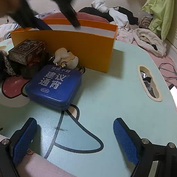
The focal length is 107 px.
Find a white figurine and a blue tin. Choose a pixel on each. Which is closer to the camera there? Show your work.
White figurine: pixel (65, 57), depth ≈ 15.7 cm
Blue tin: pixel (56, 85), depth ≈ 13.3 cm
Compare the depths: 13.3 < 15.7
Closer: blue tin
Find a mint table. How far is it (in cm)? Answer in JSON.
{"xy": [118, 87], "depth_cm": 16.0}
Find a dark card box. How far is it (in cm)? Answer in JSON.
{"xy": [27, 51], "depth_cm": 14.8}
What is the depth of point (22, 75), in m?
0.168
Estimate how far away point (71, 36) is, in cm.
15.3
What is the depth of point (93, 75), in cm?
17.8
